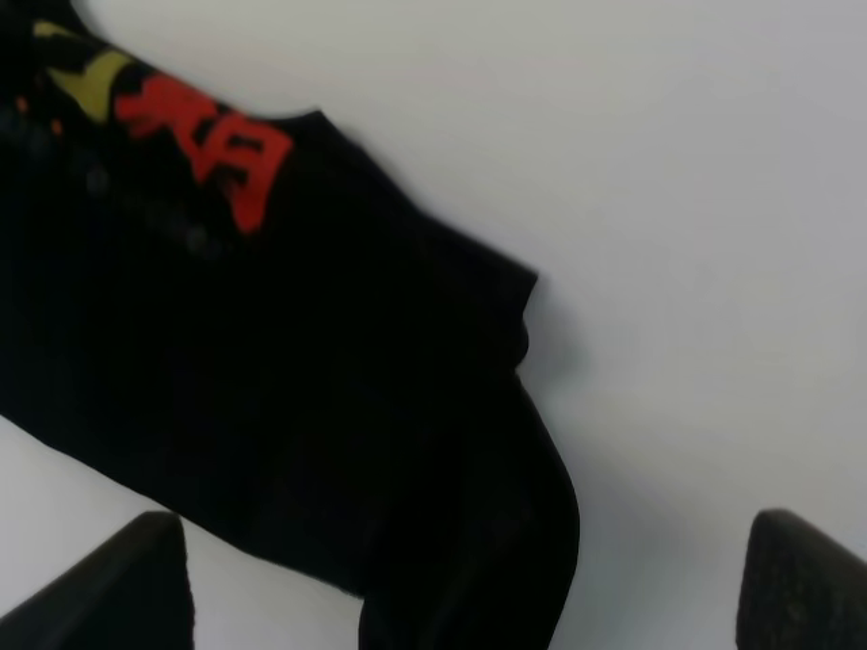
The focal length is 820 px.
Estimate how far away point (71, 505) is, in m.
0.320
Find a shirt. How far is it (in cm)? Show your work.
Pixel: (272, 367)
Opposite edges: (159, 502), (376, 164)
Size in the image = sqrt((376 - 159)^2 + (502 - 164)^2) = 402 px
Actual size ≈ 14.9 cm
Distance = focal length * actual size / size in the image = 820 * 14.9 / 402 = 30.4 cm
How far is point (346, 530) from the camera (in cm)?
29.8
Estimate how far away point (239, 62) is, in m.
0.306
